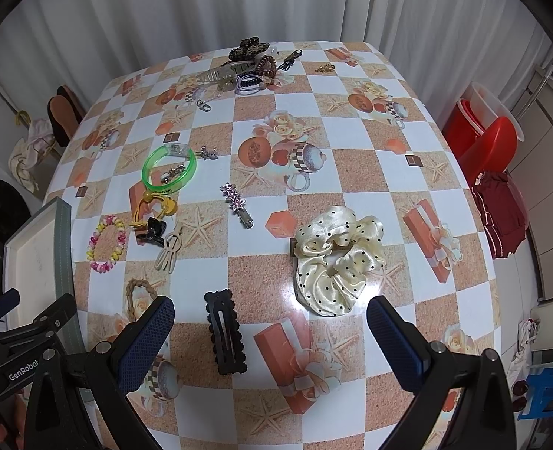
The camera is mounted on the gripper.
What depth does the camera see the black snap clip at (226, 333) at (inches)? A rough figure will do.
7 inches

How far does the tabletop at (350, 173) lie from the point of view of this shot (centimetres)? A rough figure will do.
26 centimetres

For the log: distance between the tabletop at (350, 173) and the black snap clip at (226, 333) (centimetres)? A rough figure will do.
22 centimetres

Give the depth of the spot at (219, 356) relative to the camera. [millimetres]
178 millimetres

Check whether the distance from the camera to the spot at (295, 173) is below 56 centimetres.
Yes

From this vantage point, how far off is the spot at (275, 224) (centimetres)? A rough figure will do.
24 centimetres

